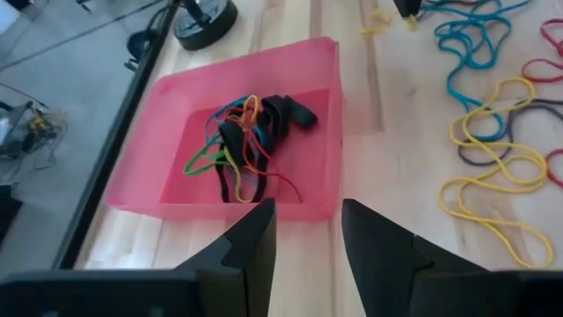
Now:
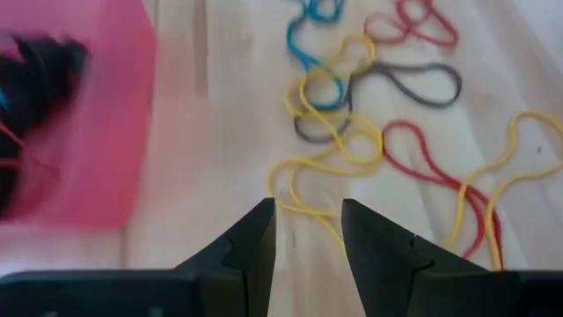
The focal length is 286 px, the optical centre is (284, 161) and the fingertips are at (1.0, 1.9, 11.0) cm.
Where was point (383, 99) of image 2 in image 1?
[545, 130]
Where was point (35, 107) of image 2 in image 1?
[273, 140]
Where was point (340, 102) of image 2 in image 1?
[501, 134]
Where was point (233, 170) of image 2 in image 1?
[408, 185]
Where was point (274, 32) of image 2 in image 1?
[435, 81]
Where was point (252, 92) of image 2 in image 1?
[420, 128]
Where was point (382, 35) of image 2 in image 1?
[541, 76]
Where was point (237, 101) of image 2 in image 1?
[407, 136]
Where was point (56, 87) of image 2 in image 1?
[284, 127]
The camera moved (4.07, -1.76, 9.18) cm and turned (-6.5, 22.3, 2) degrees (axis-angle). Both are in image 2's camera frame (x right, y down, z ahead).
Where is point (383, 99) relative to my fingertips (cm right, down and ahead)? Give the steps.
In image 1: (545, 130)
Lens distortion: small
Corrected for the turn = (545, 130) rotated by (6.5, -22.3, -2) degrees = (390, 101)
Shift in x = 390 − 383 = 7 px, too small to triangulate
Depth ≈ 20.2 cm
Right of the camera = (x − centre x) × depth / focal length = (383 − 284) × 20.2 / 286 = 7.0 cm
Down from the camera = (y − centre y) × depth / focal length = (99 − 161) × 20.2 / 286 = -4.4 cm
From the fingertips = (right, down, depth) − fingertips = (7.0, -4.4, 20.2) − (1.0, 1.9, 11.0) = (6.0, -6.3, 9.2) cm
Between the fingers? no
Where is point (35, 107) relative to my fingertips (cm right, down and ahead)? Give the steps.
In image 1: (273, 140)
Lens distortion: small
Corrected for the turn = (273, 140) rotated by (6.5, -22.3, -2) degrees = (151, 105)
Shift in x = 151 − 35 = 116 px
Pixels from centre = 151 − 284 = -133 px
Depth = (focal length × move right − pixels from centre × move ahead) / shift = (286 × 4.07 − (-133) × 9.18) / 116 = (1164.02 − (-1220.94)) / 116 = 2384.96 / 116 = 20.6 cm
Right of the camera ≈ -18.2 cm
Down from the camera ≈ -3.9 cm
From the fingertips = (right, down, depth) − fingertips = (-18.2, -3.9, 20.6) − (1.0, 1.9, 11.0) = (-19.2, -5.8, 9.6) cm
Between the fingers? no
